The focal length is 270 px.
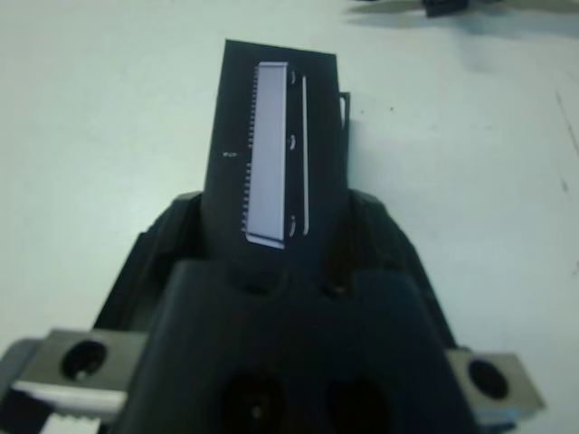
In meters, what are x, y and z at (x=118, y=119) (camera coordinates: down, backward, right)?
(-0.082, -0.220, -0.131)

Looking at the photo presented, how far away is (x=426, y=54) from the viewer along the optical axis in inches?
8.15

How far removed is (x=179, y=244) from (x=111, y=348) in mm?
34

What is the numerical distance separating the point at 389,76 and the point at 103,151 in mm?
231

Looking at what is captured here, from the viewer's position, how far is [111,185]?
0.654ft

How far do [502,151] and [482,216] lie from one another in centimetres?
5.1

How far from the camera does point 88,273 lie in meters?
0.178

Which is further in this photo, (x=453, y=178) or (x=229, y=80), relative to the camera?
(x=453, y=178)

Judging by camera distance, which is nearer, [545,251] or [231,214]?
[231,214]

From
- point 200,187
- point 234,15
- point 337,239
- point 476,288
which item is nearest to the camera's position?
point 337,239

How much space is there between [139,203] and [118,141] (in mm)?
62

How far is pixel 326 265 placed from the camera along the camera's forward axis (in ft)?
0.295

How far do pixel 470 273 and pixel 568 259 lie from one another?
2.31 inches

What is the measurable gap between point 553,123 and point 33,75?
0.442 m

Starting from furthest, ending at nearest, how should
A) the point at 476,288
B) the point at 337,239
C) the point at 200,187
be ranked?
the point at 200,187, the point at 476,288, the point at 337,239

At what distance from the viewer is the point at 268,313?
5.0cm

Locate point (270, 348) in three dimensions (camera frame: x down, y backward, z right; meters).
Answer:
(0.022, -0.045, -0.001)

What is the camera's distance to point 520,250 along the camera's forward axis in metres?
0.154

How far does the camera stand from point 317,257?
9.1 centimetres

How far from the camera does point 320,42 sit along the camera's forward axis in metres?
0.223

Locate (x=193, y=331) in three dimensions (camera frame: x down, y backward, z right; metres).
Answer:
(0.020, -0.047, -0.014)

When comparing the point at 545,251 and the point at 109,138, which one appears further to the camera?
the point at 109,138

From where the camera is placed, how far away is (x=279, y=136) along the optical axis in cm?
10.5
